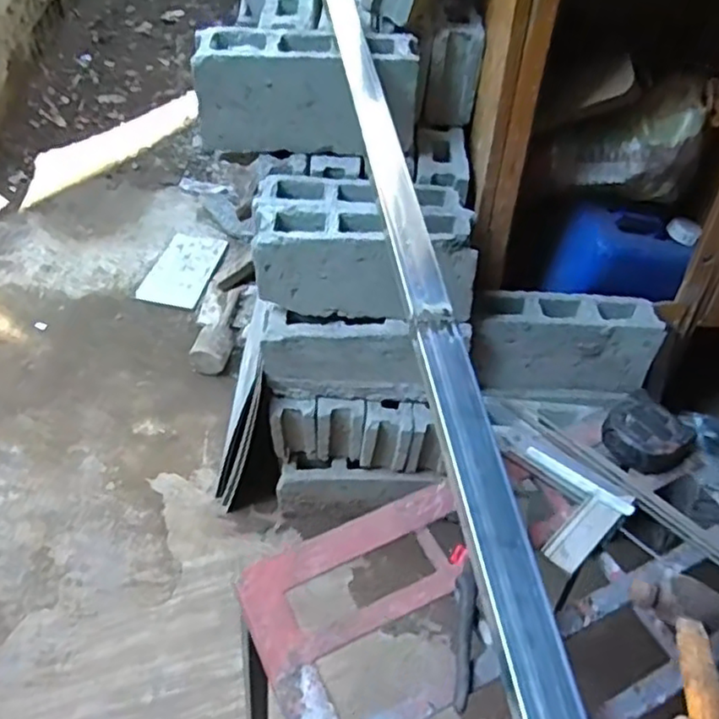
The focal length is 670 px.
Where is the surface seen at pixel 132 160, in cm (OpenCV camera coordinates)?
(-92.3, -80.9, 268.7)

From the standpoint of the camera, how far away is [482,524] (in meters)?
0.603

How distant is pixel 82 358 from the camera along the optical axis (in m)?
1.958

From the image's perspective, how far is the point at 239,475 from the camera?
5.123 ft

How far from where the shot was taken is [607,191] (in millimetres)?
1326

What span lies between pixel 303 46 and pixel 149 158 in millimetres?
1708

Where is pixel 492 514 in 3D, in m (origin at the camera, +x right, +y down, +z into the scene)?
(0.121, 0.142, 0.612)

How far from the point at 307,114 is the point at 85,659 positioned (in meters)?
1.192

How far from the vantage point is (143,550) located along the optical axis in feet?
5.128

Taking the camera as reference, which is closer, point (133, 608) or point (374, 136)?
point (374, 136)

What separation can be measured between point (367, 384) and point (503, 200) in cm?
44.1

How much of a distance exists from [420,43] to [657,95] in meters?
0.472

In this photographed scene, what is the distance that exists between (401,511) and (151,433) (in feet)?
4.189

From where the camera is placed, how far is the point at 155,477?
171.5cm

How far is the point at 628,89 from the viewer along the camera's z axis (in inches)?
46.20

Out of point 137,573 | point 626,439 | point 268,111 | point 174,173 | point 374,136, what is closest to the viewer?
point 626,439

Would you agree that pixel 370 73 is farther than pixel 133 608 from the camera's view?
No

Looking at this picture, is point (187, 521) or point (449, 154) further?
point (187, 521)

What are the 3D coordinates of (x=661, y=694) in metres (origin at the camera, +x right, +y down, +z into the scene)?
(0.260, 0.288, 0.576)

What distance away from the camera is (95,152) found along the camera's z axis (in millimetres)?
2632

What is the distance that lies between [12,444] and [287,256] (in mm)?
1032

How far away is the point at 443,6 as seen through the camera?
1288 millimetres

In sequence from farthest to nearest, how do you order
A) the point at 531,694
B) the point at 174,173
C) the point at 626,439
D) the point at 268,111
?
the point at 174,173
the point at 268,111
the point at 626,439
the point at 531,694
